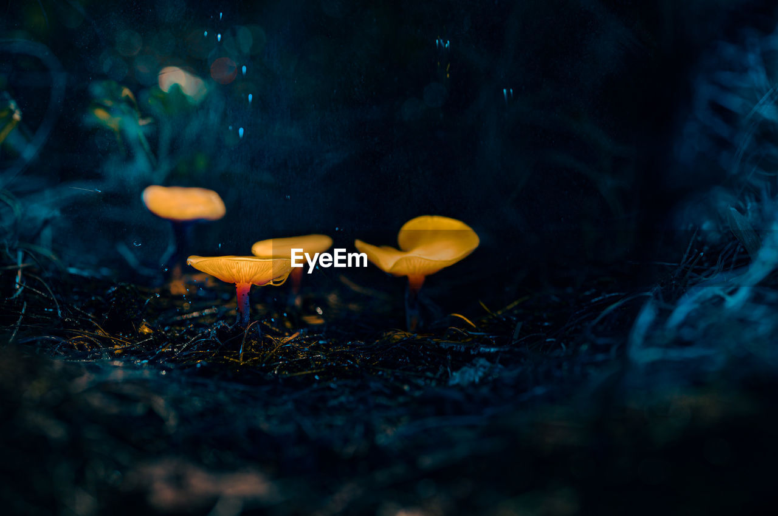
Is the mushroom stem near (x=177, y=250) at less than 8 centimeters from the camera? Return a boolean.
false

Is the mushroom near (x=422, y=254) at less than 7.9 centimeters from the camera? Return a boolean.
false

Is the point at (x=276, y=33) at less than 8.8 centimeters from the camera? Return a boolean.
false

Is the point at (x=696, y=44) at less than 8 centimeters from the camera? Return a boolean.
false

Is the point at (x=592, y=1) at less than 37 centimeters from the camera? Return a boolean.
true

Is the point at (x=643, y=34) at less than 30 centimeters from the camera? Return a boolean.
true

